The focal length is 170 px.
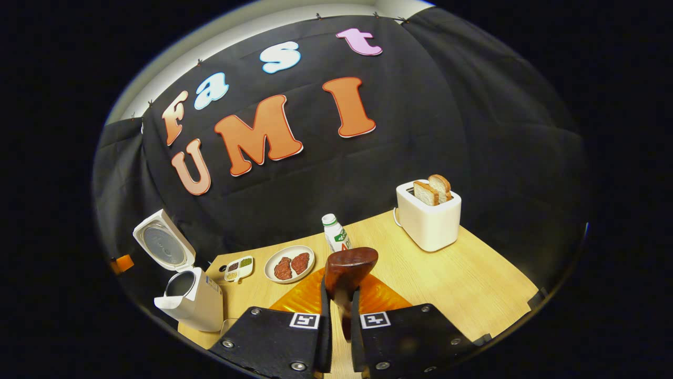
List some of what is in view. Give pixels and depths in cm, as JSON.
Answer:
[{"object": "bottle", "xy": [335, 233], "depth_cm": 41.7}, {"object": "wooden spoon", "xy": [348, 273], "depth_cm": 8.6}]

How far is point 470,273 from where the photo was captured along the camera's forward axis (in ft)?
0.869

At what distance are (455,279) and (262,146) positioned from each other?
0.812 m

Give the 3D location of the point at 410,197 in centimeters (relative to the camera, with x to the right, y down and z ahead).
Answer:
(19.4, 1.1, 42.6)

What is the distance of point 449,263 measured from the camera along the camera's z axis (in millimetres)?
331

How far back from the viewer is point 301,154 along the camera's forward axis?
645mm

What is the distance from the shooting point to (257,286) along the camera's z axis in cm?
45.6

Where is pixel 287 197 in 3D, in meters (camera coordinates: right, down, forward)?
(-0.221, 0.020, 0.712)

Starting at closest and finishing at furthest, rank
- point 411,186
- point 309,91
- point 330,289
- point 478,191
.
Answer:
point 330,289 → point 411,186 → point 309,91 → point 478,191

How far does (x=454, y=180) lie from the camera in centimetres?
69.9

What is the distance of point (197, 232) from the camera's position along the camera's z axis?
804 mm

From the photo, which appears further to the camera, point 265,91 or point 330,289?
point 265,91

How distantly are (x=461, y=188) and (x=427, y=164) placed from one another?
27.2 centimetres

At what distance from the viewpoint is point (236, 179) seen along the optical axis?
2.197 feet

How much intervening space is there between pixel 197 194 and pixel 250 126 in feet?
1.736

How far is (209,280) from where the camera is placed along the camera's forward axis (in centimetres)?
37.0

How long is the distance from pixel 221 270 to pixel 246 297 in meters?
0.312

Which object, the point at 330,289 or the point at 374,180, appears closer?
the point at 330,289
